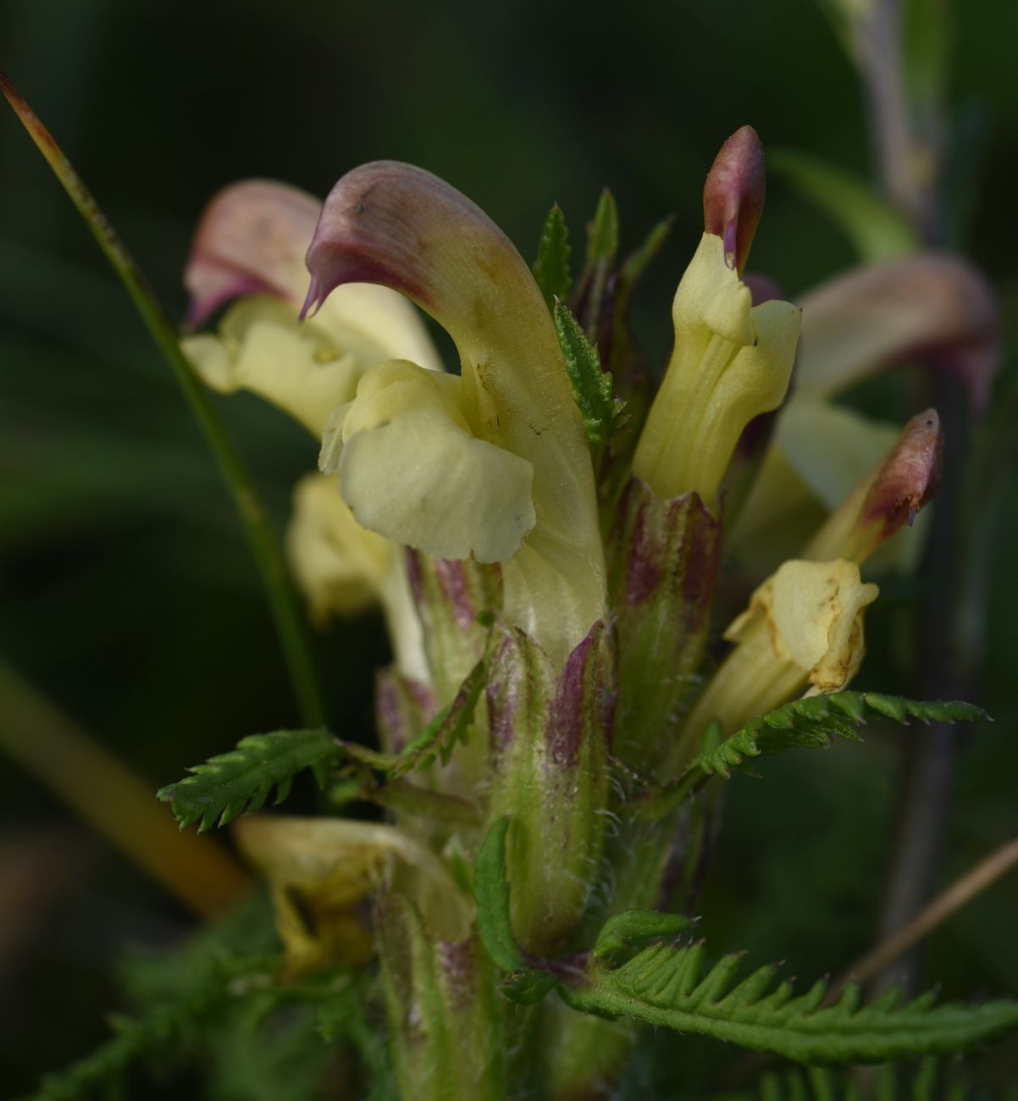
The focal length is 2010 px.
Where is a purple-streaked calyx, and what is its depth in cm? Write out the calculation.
Position in the image: (550, 777)
Edge pixels: (540, 649), (547, 953)
Apparent size = √((547 − 540)² + (953 − 649)²) = 304 px
Actual size ≈ 1.1 cm
Distance from the camera = focal length × actual size ÷ apparent size = 2010 × 1.1 ÷ 304 = 7.3 cm
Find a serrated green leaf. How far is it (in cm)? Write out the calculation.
Position in the image: (797, 734)
Edge pixels: (628, 807), (982, 708)
Apparent size = √((982 − 628)² + (807 − 708)²) = 368 px
Actual size ≈ 1.2 cm
Distance from the camera = focal length × actual size ÷ apparent size = 2010 × 1.2 ÷ 368 = 6.6 cm
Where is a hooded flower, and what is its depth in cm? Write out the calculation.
Position in the image: (467, 417)
Edge pixels: (371, 165), (561, 663)
Apparent size = √((561 − 371)² + (663 − 165)²) = 533 px
Actual size ≈ 1.9 cm
Distance from the camera = focal length × actual size ÷ apparent size = 2010 × 1.9 ÷ 533 = 7.2 cm
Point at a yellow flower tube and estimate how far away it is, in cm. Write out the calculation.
Position in the image: (719, 341)
Edge pixels: (693, 490), (755, 133)
Apparent size = √((755 − 693)² + (490 − 133)²) = 362 px
Actual size ≈ 1.3 cm
Distance from the camera = focal length × actual size ÷ apparent size = 2010 × 1.3 ÷ 362 = 7.2 cm
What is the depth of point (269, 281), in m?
0.088
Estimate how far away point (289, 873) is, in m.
0.083
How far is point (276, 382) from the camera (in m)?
0.083
